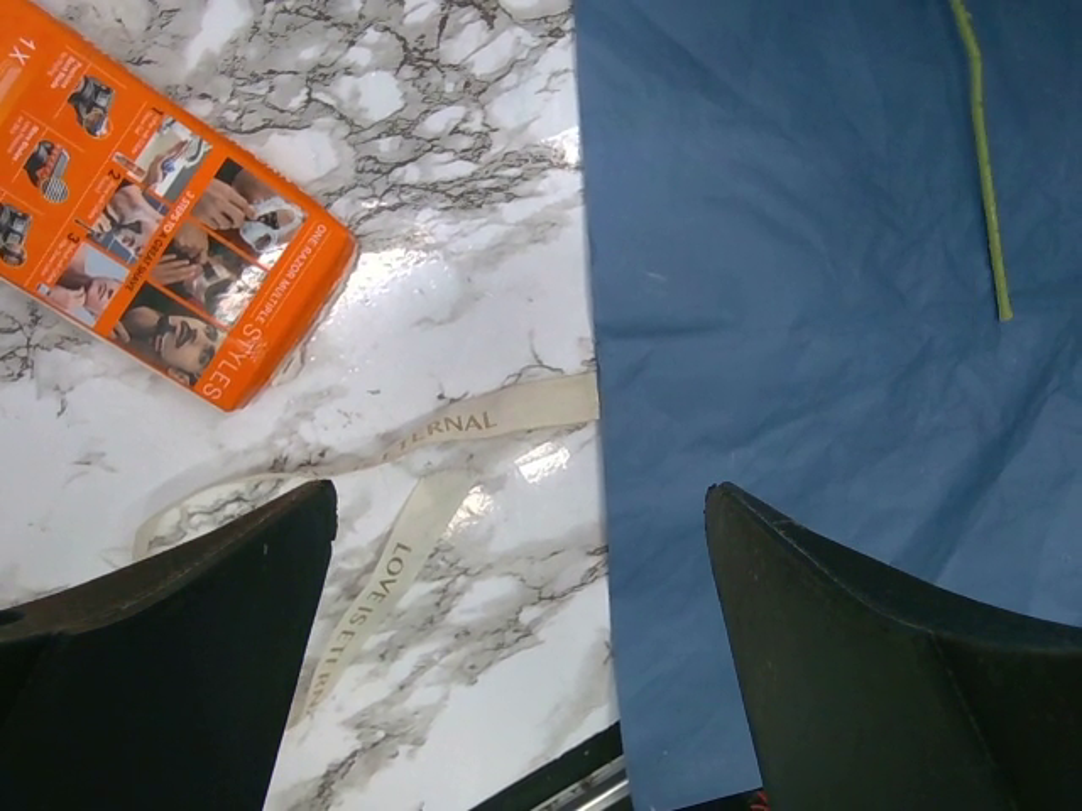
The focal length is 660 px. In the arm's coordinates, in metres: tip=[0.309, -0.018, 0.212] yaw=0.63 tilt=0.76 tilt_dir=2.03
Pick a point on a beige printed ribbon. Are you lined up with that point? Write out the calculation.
Beige printed ribbon: pixel (558, 401)
Spot straight below the gripper: (473, 401)
Error right in the image ≈ 0.044 m
Error up in the image ≈ -0.001 m
Image right, in the arm's axes = (cos(yaw), sin(yaw)) = (cos(0.63), sin(0.63)) = (0.808, 0.589)
Image up, in the arm's axes = (-sin(yaw), cos(yaw)) = (-0.589, 0.808)
Move = error right × image right + error up × image up = 0.044 × (0.808, 0.589) + (-0.001) × (-0.589, 0.808) = (0.036, 0.025) m
New position = tip + move = (0.309, -0.018) + (0.036, 0.025) = (0.345, 0.007) m
Distance to move = √(0.036² + 0.025²) = 0.044 m
Lined up (within 0.02 m)? 0.044 ≥ 0.02, so no
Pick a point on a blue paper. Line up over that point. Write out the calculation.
Blue paper: pixel (805, 347)
Spot straight below the gripper: (473, 401)
Error right in the image ≈ 0.183 m
Error up in the image ≈ 0.026 m
Image right, in the arm's axes = (cos(yaw), sin(yaw)) = (cos(0.63), sin(0.63)) = (0.808, 0.589)
Image up, in the arm's axes = (-sin(yaw), cos(yaw)) = (-0.589, 0.808)
Move = error right × image right + error up × image up = 0.183 × (0.808, 0.589) + 0.026 × (-0.589, 0.808) = (0.133, 0.129) m
New position = tip + move = (0.309, -0.018) + (0.133, 0.129) = (0.442, 0.111) m
Distance to move = √(0.133² + 0.129²) = 0.185 m
Lined up before moving (within 0.02 m)? 0.185 ≥ 0.02, so no
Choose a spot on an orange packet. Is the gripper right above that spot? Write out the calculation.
Orange packet: pixel (144, 227)
Spot straight below the gripper: (473, 401)
Error right in the image ≈ -0.140 m
Error up in the image ≈ 0.080 m
Image right, in the arm's axes = (cos(yaw), sin(yaw)) = (cos(0.63), sin(0.63)) = (0.808, 0.589)
Image up, in the arm's axes = (-sin(yaw), cos(yaw)) = (-0.589, 0.808)
Move = error right × image right + error up × image up = -0.140 × (0.808, 0.589) + 0.080 × (-0.589, 0.808) = (-0.160, -0.018) m
New position = tip + move = (0.309, -0.018) + (-0.160, -0.018) = (0.149, -0.036) m
Distance to move = √((-0.160)² + (-0.018)²) = 0.161 m
Lined up (within 0.02 m)? 0.161 ≥ 0.02, so no
